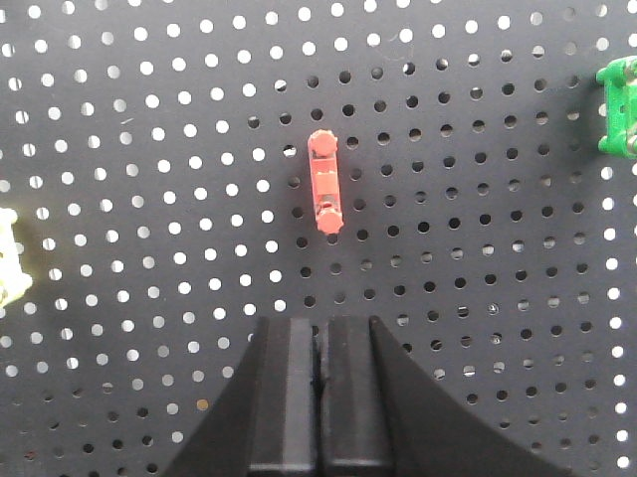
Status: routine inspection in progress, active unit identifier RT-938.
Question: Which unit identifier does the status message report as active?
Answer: RT-938

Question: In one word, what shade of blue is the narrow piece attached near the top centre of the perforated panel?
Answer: Red

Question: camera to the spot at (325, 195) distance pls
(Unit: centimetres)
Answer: approx. 23.5 centimeters

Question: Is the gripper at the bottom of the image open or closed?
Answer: It appears closed.

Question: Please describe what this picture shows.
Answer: The picture shows a dark perforated panel with a narrow red piece attached to it, a green piece and a pale yellow piece partly visible at the edges, and a dark gripper in the foreground.

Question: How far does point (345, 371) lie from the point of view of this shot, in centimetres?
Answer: approx. 9.4 centimeters

